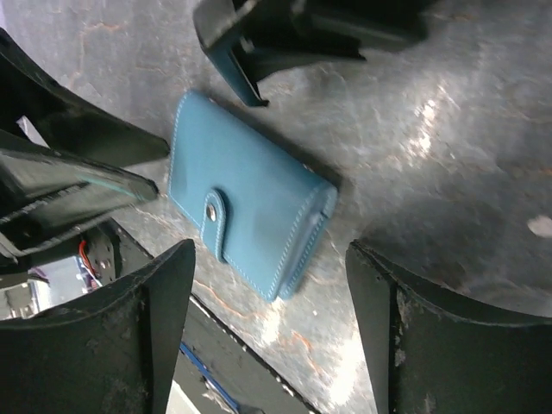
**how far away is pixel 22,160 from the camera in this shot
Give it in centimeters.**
16.8 centimeters

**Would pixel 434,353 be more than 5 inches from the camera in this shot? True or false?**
false

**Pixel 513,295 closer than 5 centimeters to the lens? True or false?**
false

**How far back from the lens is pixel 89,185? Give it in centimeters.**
18.3 centimeters

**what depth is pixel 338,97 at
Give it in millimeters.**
141 millimeters

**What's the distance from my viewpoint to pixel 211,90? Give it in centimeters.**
19.6 centimeters

